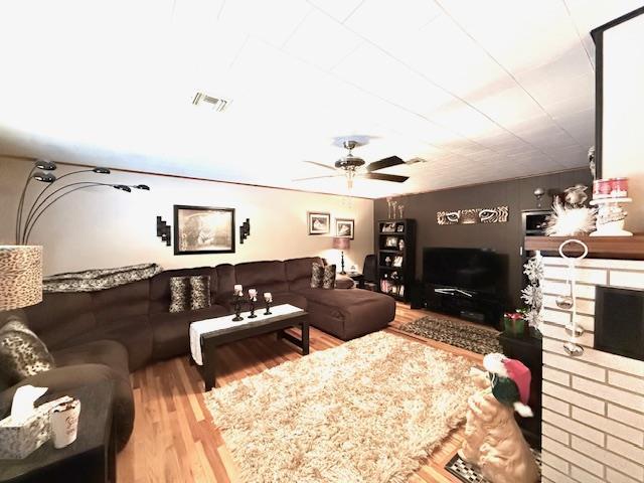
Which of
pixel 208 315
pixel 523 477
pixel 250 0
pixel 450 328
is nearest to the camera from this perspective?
pixel 250 0

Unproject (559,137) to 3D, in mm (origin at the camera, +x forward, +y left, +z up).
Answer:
(2311, -2218, 971)

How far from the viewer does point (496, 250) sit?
412 centimetres

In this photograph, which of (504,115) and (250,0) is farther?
(504,115)

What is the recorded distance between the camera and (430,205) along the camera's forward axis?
503cm

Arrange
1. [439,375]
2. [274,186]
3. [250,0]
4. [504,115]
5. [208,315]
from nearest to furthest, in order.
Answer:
[250,0]
[504,115]
[439,375]
[208,315]
[274,186]

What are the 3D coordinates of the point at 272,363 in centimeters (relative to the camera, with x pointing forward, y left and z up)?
(270, 54, -133)

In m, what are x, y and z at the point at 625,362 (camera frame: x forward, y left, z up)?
(1.01, -1.23, -0.49)

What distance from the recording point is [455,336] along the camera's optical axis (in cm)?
334

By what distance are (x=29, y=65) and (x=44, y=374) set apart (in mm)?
1710

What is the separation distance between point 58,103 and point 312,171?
2461mm

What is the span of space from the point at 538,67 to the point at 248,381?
122 inches

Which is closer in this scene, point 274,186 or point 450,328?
point 450,328

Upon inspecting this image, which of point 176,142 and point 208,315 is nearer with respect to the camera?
point 176,142

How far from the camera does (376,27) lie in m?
1.11

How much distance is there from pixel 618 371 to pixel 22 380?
295cm

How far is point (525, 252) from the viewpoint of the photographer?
3.62 meters

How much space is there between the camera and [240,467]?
4.80ft

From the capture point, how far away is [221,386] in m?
2.28

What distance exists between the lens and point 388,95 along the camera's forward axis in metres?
1.62

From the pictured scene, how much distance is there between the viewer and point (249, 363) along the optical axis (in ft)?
8.91

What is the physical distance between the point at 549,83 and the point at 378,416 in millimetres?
2479

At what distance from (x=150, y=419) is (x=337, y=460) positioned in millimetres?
1438
